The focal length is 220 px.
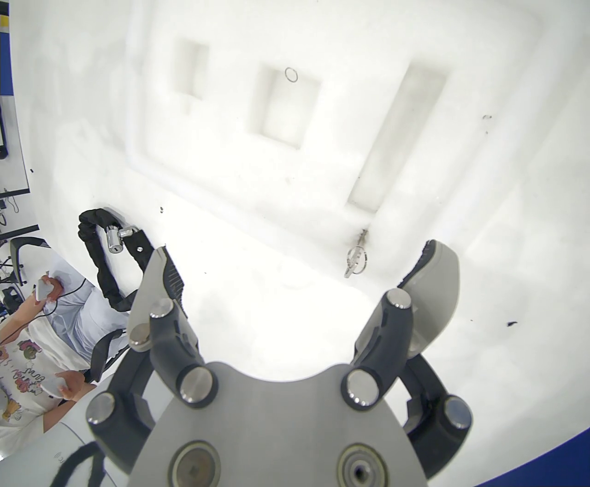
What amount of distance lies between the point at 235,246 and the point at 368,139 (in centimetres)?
18.9

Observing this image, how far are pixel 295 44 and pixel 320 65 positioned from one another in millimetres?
24

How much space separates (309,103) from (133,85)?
180mm

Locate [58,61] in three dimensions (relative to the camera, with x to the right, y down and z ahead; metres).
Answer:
(-0.346, -0.264, 0.290)

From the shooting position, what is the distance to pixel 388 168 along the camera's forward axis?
14.6cm

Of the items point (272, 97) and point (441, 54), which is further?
point (272, 97)

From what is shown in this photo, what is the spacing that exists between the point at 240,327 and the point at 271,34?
330mm

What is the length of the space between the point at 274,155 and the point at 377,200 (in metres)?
0.09

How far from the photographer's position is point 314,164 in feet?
0.54

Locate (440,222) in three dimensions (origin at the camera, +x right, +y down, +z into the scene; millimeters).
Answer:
(103, -8, 144)

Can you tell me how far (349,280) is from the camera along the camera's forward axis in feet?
0.72

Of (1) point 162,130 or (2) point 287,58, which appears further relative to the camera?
(1) point 162,130

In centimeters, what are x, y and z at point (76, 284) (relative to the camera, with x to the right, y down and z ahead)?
(-71.7, 16.6, 71.2)

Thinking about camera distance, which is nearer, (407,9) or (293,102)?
(407,9)

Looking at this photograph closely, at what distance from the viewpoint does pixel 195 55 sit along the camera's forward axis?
175 millimetres

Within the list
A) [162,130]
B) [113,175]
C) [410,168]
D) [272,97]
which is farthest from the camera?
[113,175]

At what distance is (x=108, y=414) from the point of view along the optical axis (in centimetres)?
6.3

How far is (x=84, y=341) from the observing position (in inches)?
28.22

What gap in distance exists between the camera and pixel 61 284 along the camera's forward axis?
71.1 cm

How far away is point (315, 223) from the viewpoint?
17.8cm

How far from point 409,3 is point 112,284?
57.3cm

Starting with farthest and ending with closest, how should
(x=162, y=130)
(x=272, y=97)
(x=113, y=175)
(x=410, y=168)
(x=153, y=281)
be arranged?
(x=113, y=175) → (x=162, y=130) → (x=272, y=97) → (x=410, y=168) → (x=153, y=281)

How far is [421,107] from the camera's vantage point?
0.13m
